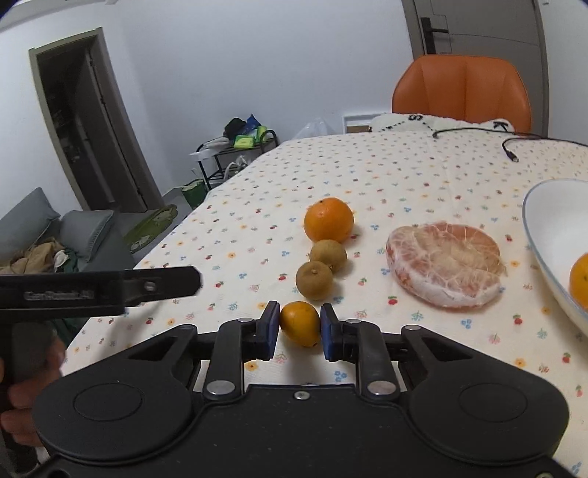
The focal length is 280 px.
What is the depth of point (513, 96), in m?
0.526
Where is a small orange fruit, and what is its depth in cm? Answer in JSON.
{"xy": [300, 324], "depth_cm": 12.6}
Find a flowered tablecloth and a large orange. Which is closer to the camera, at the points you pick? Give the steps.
Flowered tablecloth: pixel (386, 173), depth ≈ 33.4 cm
Large orange: pixel (328, 220), depth ≈ 22.1 cm
Comparison: 22.1 < 33.4
Closer: large orange
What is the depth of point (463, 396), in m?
0.047
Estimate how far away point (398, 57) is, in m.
1.273
